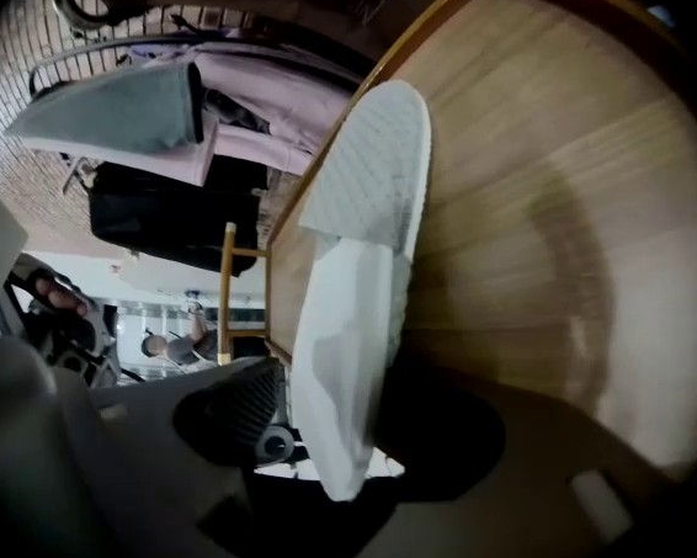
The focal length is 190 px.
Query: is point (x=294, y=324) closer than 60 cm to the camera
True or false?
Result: true
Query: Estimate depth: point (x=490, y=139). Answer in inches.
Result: 2.7
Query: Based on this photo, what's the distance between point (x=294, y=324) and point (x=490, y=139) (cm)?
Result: 31.7
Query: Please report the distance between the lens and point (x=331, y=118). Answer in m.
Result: 0.234
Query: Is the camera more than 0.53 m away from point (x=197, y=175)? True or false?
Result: false
